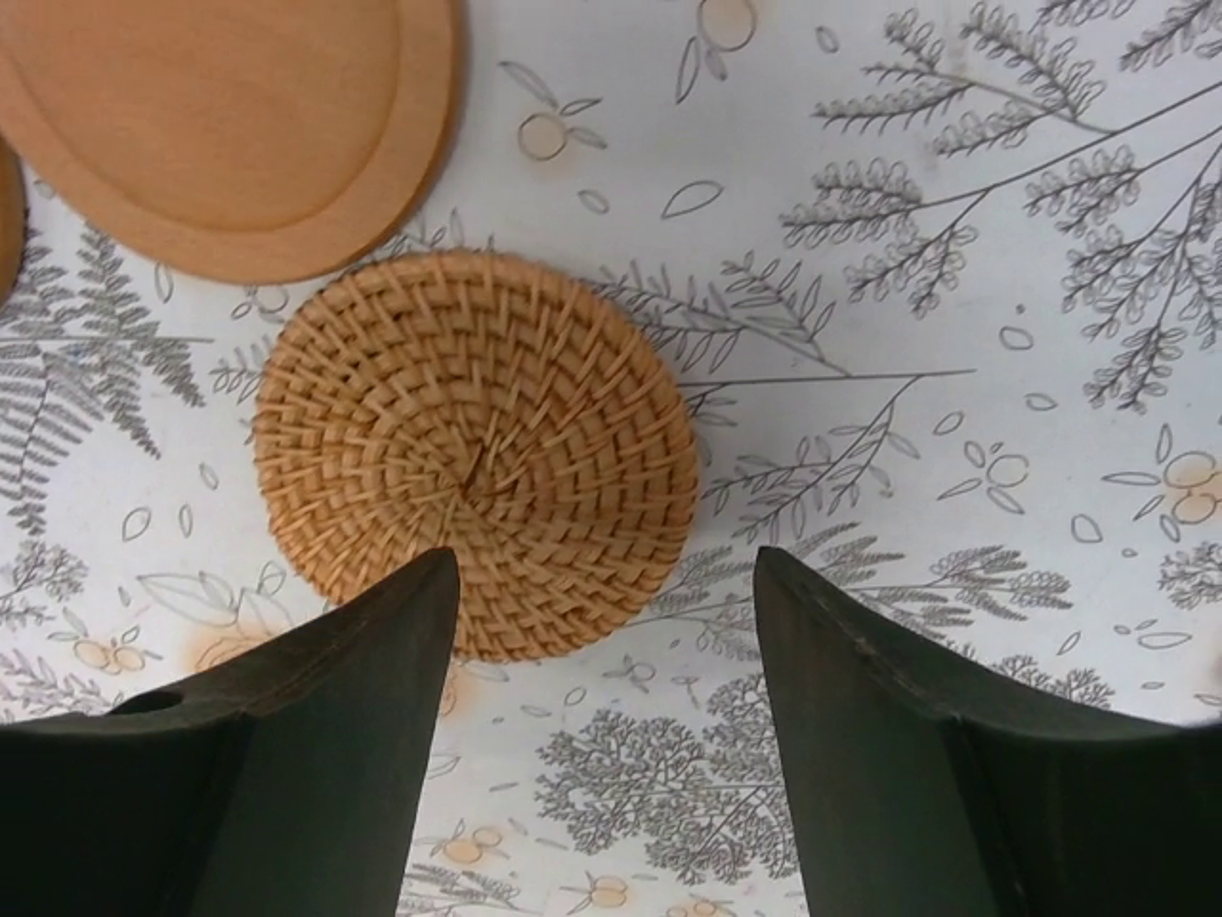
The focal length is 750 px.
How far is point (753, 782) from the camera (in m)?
0.205
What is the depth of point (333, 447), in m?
0.162
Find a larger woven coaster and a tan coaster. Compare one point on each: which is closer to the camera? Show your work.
Larger woven coaster: pixel (461, 400), depth ≈ 15.5 cm
Tan coaster: pixel (249, 142), depth ≈ 13.4 cm
Comparison: 13.4 < 15.5
Closer: tan coaster
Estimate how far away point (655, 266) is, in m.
0.145
